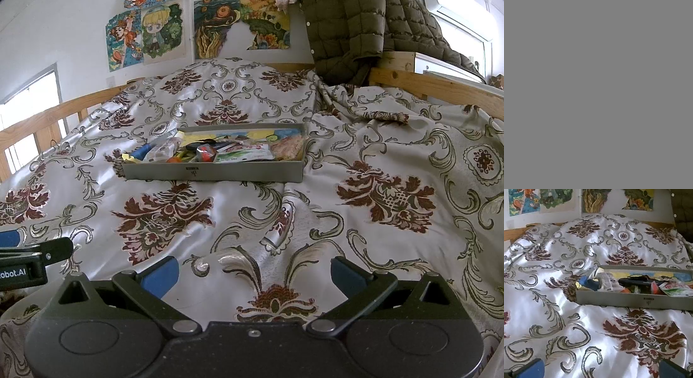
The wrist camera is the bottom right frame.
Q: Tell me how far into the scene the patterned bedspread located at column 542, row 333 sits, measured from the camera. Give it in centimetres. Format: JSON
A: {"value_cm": 29.8}
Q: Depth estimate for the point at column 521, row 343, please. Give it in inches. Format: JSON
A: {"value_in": 9.7}
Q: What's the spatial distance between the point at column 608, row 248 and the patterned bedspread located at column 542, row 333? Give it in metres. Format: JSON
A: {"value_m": 0.559}
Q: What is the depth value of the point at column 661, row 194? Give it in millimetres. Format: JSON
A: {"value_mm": 1214}
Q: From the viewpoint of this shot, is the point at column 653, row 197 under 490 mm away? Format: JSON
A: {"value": false}
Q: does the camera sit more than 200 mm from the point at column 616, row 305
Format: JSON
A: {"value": true}
